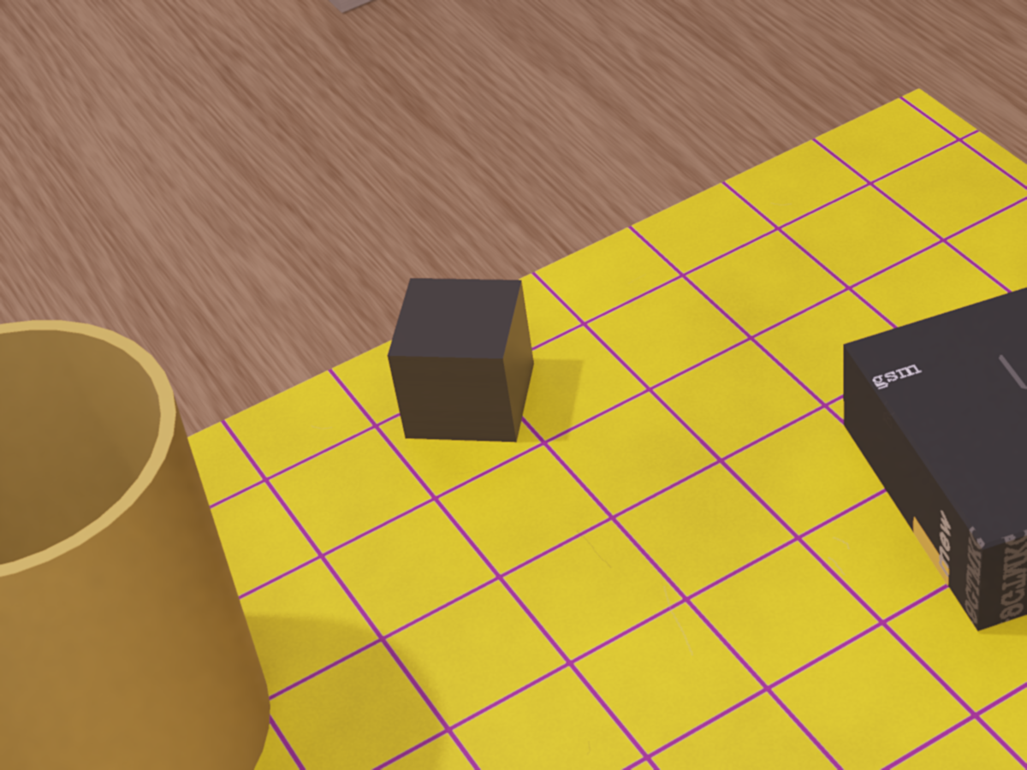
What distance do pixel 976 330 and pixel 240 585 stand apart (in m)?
0.192

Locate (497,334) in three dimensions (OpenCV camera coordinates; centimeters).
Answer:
(-0.4, -1.3, 51.4)

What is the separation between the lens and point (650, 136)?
177.4 centimetres

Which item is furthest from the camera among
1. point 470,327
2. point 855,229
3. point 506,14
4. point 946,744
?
point 506,14

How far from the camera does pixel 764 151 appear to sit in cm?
174.0

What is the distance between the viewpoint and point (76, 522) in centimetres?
47.4

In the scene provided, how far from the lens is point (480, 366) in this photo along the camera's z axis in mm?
511

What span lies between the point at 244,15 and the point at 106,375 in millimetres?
1606

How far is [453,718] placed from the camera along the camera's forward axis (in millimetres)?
466

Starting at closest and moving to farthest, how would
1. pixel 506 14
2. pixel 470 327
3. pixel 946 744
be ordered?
pixel 946 744 < pixel 470 327 < pixel 506 14

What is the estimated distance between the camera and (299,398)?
0.550 metres

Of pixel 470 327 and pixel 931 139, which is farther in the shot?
pixel 931 139

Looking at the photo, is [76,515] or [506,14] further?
[506,14]

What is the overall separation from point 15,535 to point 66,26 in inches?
64.03

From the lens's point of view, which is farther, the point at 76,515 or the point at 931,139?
the point at 931,139

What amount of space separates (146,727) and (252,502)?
109mm

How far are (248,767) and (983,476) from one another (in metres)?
0.179

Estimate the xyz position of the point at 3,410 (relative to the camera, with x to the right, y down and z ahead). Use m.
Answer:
(-0.112, 0.006, 0.447)

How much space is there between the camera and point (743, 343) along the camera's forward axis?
21.48 inches

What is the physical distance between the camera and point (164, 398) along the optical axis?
0.412m

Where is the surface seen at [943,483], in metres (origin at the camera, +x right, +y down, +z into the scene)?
(0.098, 0.022, 0.460)

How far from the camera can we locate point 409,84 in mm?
1874

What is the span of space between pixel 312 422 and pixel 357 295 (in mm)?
1127
